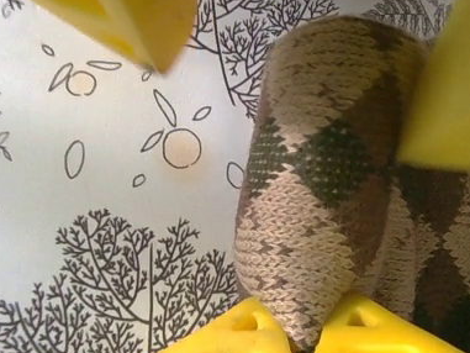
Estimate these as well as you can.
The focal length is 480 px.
> Tell me whether the brown-and-cream argyle sock at (328, 182) is above or below the gripper axis in the wrist view, and how far. Reply in plain English.
From the hand camera's perspective, the brown-and-cream argyle sock at (328, 182) is offset from the gripper centerline by 3.2 cm up.
> In the left-right direction, how far is the brown-and-cream argyle sock at (328, 182) from the fingers? Reply in plain English.
Lining my fingers up with the brown-and-cream argyle sock at (328, 182) takes a sideways move of 0.4 cm to the right.
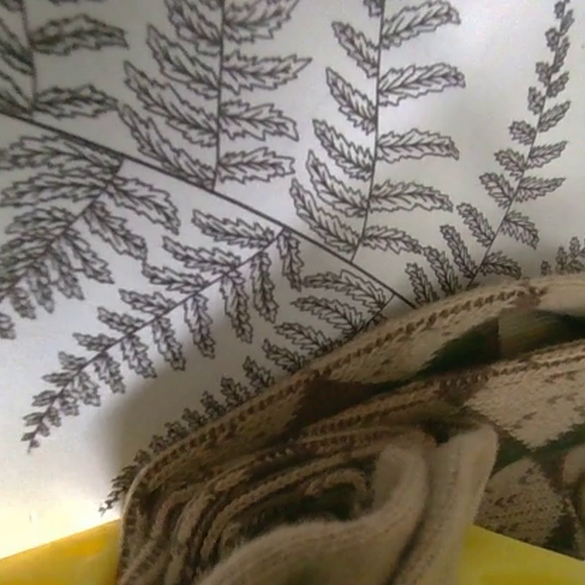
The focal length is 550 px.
> Tell me whether the argyle sock at (372, 467) is above or below the gripper axis in the wrist view, and how far. Reply in plain English.
From the hand camera's perspective, the argyle sock at (372, 467) is offset from the gripper centerline by 2.1 cm up.
> In the left-right direction, how far is the argyle sock at (372, 467) from the fingers? Reply in plain English.
Lining my fingers up with the argyle sock at (372, 467) takes a sideways move of 1.4 cm to the right.
